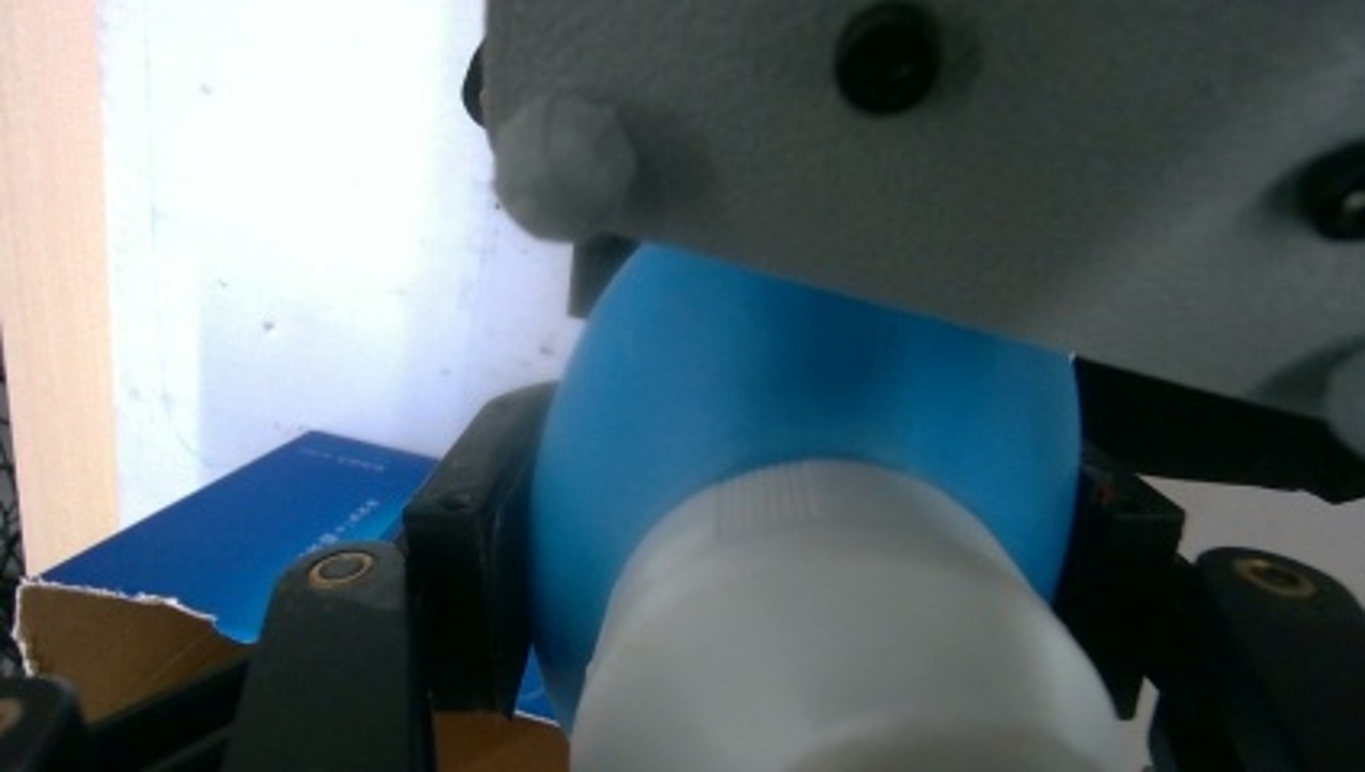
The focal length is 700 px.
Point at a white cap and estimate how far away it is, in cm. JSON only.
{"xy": [832, 638], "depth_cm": 4.9}
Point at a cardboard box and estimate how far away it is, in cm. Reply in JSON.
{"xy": [181, 587], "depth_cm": 25.4}
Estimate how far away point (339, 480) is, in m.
0.347
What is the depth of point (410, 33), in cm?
32.8
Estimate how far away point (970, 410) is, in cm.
7.4
